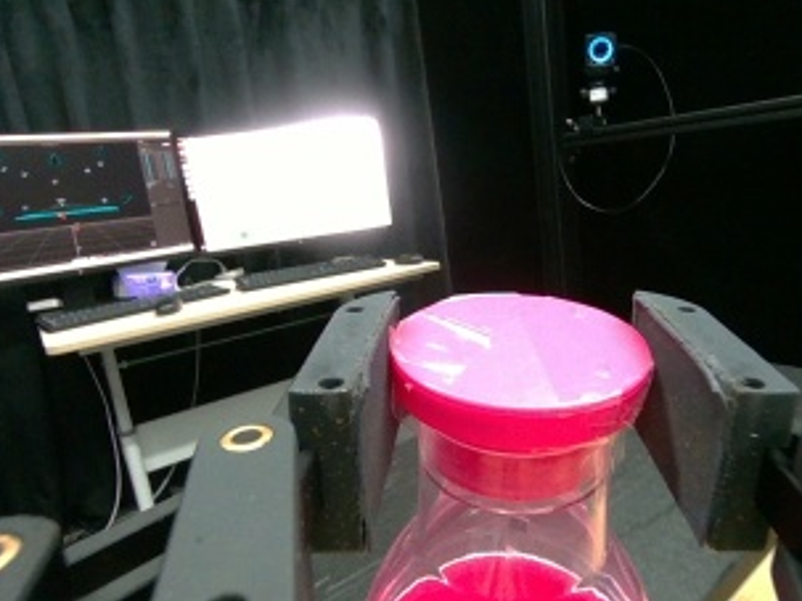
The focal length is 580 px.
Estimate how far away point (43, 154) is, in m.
1.436
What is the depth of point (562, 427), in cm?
7.3
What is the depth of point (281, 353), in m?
1.970
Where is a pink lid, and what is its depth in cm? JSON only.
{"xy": [522, 369], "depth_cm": 8.2}
